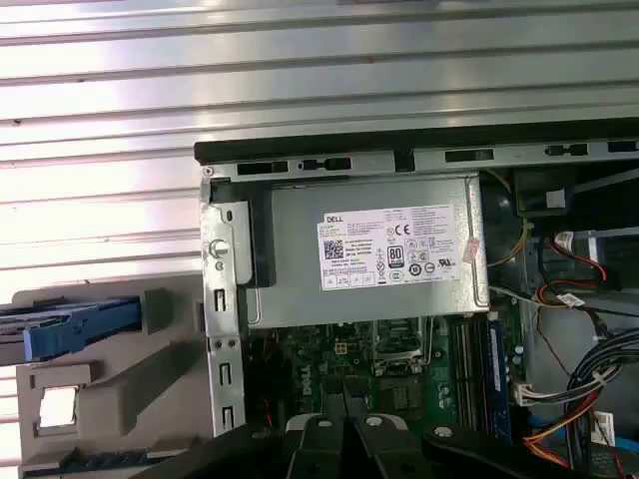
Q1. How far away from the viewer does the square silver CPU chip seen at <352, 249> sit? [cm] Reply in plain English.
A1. Maybe 22 cm.

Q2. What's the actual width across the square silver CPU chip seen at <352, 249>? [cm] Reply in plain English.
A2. Close to 8 cm.

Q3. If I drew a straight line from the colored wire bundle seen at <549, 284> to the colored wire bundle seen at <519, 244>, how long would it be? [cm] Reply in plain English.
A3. Around 4 cm, point to point.

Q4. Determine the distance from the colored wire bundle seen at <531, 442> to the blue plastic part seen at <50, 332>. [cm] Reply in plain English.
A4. Approximately 37 cm.

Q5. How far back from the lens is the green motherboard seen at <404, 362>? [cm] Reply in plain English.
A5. Its depth is about 35 cm.

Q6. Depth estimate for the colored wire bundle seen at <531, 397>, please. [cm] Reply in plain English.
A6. 33 cm.

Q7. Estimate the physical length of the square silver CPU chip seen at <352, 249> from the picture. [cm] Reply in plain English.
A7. That's around 12 cm.

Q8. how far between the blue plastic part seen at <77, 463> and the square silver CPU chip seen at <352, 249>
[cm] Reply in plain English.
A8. Looks like 32 cm.

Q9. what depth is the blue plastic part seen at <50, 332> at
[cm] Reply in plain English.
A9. About 22 cm from the camera.

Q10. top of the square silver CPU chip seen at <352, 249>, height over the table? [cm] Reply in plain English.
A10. It reaches 16 cm.

